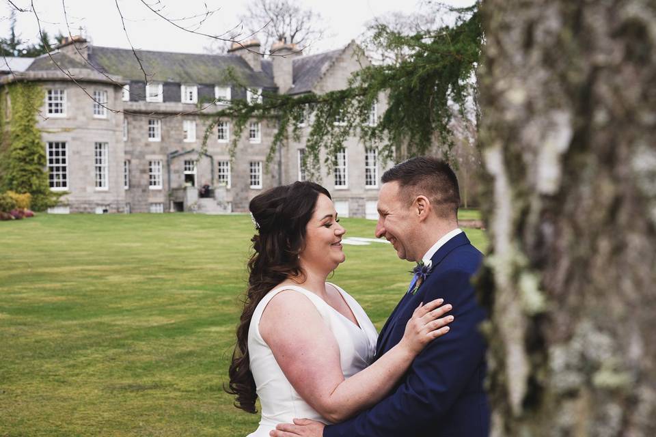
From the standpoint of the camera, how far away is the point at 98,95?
43.5 m

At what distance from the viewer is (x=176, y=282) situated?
16.5 metres

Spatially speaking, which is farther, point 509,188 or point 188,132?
point 188,132

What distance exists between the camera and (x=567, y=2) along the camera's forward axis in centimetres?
103

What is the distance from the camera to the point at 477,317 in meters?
2.95

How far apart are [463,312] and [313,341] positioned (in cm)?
61

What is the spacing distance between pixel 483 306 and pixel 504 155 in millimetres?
272

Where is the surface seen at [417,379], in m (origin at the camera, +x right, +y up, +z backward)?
(0.33, -0.59, -2.92)

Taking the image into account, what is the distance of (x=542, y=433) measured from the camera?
3.49ft

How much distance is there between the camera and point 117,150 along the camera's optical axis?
4538cm

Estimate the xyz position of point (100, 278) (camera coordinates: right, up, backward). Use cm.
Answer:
(-490, -130, -1708)

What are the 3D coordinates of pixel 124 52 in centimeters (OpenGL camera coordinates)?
(-1288, 1054, -5028)

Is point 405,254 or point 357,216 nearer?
point 405,254

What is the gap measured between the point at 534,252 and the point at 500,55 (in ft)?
0.93

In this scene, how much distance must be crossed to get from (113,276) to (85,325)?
6478 millimetres

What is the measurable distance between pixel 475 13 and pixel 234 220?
3132 cm

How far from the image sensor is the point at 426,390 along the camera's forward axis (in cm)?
287

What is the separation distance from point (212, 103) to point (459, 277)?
4171 millimetres

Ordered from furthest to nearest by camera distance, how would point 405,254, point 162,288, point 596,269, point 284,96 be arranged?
point 162,288, point 284,96, point 405,254, point 596,269

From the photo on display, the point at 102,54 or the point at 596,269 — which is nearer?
the point at 596,269

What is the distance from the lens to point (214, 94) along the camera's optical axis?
5103 cm

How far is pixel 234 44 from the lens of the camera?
5253 centimetres

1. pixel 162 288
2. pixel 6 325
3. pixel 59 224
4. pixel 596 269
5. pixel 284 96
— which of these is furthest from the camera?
pixel 59 224
